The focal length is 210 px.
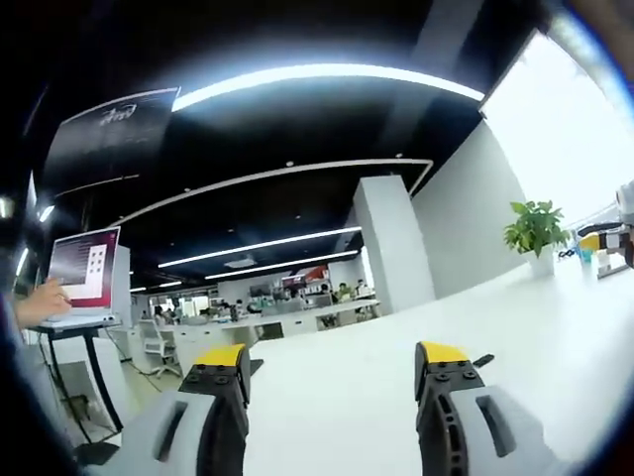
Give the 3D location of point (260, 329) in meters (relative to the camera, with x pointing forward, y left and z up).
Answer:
(3.014, 1.035, -1.262)

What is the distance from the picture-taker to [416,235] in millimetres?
2676

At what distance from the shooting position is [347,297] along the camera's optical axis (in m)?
4.594

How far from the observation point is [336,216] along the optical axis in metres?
3.979

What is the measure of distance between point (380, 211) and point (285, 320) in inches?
72.20

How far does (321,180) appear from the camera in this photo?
2811mm

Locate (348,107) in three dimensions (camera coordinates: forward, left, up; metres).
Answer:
(1.693, -0.215, 1.371)

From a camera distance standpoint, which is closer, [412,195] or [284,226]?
[412,195]

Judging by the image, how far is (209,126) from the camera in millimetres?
1540

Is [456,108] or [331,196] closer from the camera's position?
[456,108]

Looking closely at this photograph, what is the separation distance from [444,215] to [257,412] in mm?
3167

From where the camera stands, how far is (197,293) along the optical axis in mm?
4650

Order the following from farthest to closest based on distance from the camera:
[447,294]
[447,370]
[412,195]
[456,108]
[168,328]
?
[412,195]
[447,294]
[168,328]
[456,108]
[447,370]

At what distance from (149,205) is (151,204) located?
40mm

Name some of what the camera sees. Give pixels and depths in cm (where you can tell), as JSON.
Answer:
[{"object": "laptop", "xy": [83, 283]}, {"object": "square white pillar", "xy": [393, 243], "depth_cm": 265.6}, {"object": "smooth white table", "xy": [555, 327]}]

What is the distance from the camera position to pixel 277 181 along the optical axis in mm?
2634

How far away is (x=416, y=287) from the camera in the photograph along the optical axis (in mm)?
2556

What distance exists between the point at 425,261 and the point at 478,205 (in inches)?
41.31
